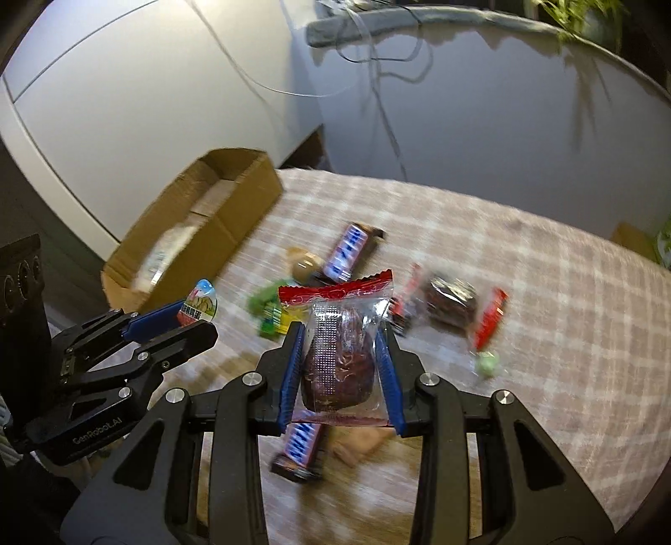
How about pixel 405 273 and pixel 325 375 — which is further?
pixel 405 273

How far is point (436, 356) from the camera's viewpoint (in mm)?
175

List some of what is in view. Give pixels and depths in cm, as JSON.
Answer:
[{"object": "dark snack", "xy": [341, 356], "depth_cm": 9.8}, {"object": "round brown sweet", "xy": [304, 266], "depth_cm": 23.6}, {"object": "small green sweet", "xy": [487, 362], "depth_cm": 15.8}, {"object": "dark chocolate bar", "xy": [348, 251], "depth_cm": 22.3}, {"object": "egg pack", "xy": [200, 305], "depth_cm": 14.5}]

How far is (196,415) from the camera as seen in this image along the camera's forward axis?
6.1cm

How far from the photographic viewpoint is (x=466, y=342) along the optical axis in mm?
173

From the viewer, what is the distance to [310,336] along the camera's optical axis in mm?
107

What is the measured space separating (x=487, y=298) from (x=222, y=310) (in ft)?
0.827

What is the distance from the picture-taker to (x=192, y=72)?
32.8 centimetres

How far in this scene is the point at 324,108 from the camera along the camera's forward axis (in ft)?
2.198

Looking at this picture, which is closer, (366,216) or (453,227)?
(453,227)

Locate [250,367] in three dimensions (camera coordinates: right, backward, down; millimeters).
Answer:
(-76, -205, 90)

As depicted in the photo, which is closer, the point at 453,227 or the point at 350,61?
the point at 453,227

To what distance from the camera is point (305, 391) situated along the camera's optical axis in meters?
0.099

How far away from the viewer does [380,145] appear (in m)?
0.694

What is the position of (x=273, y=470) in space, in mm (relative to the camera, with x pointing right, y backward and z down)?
(-47, -141, 150)

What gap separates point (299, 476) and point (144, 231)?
0.379 metres

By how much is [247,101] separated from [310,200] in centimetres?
37.0

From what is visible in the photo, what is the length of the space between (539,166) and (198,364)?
0.772 meters
